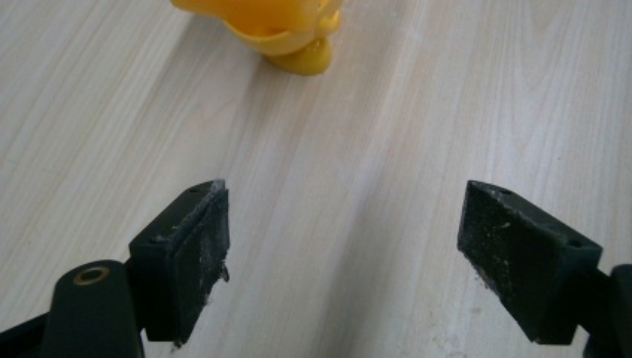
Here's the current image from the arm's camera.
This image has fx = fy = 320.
From this vantage point, how far off is the block at pixel [269, 26]?
a. 23.0 centimeters
b. 61.0 centimeters
c. 37.5 centimeters
d. 14.1 centimeters
d
How far does the point at [204, 327] sit from the block at pixel [269, 26]?
a. 21.7 centimeters
b. 10.3 centimeters
c. 7.1 centimeters
d. 15.0 centimeters
d
is the camera less than 5 centimeters away from the point at [201, 212]
a. Yes
b. No
b
For the log: distance between the point at [40, 178] and the point at [358, 187]?
a. 27.7 centimeters
b. 13.6 centimeters
c. 9.5 centimeters
d. 19.4 centimeters
d
